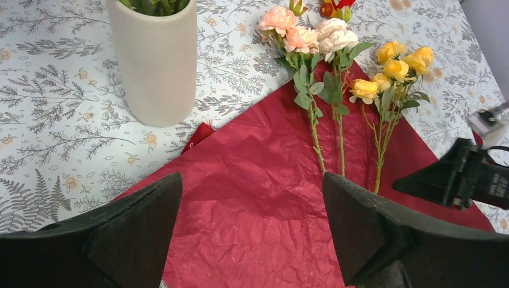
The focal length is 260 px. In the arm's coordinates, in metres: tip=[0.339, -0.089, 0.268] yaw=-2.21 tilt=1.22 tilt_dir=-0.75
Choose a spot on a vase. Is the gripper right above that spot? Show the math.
Vase: at (154, 40)
Where the gripper would land: (205, 212)
Offset right in the image ≈ -0.072 m
Offset up in the image ≈ 0.127 m
Image right, in the arm's axes = (cos(yaw), sin(yaw)) = (cos(-2.21), sin(-2.21)) = (-0.597, -0.803)
Image up, in the arm's axes = (-sin(yaw), cos(yaw)) = (0.803, -0.597)
Move = offset right × image right + offset up × image up = -0.072 × (-0.597, -0.803) + 0.127 × (0.803, -0.597) = (0.145, -0.018) m
New position = tip + move = (0.339, -0.089) + (0.145, -0.018) = (0.484, -0.107) m
Distance to move = √(0.145² + (-0.018)²) = 0.146 m
Lined up (within 0.02 m)? 0.146 ≥ 0.02, so no
